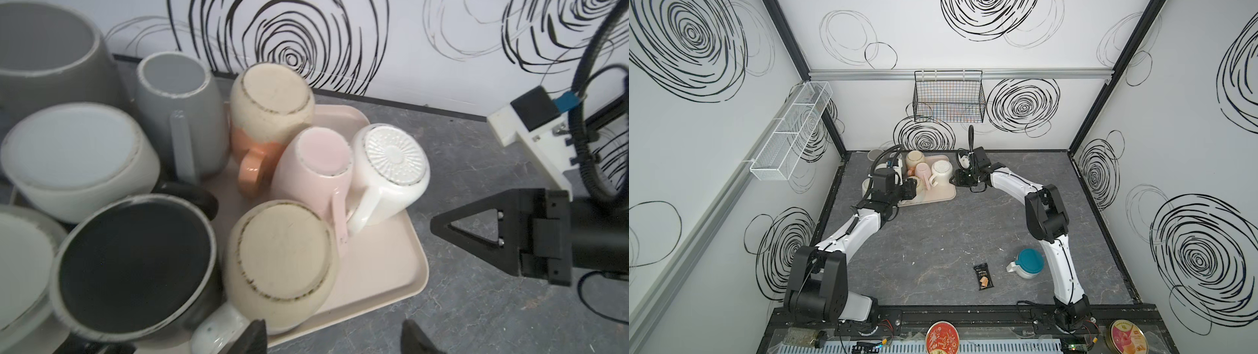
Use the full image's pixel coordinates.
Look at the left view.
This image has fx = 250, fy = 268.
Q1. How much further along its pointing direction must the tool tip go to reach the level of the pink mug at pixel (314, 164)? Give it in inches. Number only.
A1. 5.3

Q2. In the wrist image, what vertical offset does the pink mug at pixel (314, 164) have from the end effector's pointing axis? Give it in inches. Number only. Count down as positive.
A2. -0.3

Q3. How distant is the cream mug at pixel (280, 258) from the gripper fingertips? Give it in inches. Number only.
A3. 3.5

